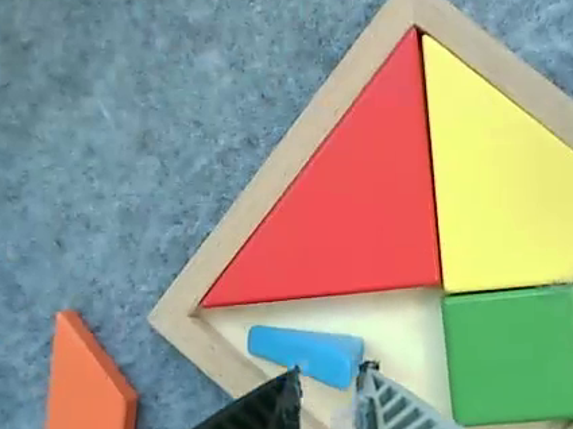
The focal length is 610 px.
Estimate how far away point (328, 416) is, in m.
0.178
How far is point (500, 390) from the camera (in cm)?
16.3
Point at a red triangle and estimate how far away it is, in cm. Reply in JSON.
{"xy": [349, 230], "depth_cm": 16.6}
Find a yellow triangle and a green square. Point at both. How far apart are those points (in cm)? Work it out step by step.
Yellow triangle: at (529, 215), depth: about 15.9 cm
Green square: at (514, 340), depth: about 16.2 cm
Offset across the image: about 3.3 cm
Depth offset = 16.2 - 15.9 = 0.3 cm
Straight-line distance = sqrt(offset across the image^2 + depth offset^2) = sqrt(3.3^2 + 0.3^2) = 3.3 cm
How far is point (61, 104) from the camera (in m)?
0.184
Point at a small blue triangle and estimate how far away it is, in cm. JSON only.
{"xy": [328, 358], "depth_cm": 16.7}
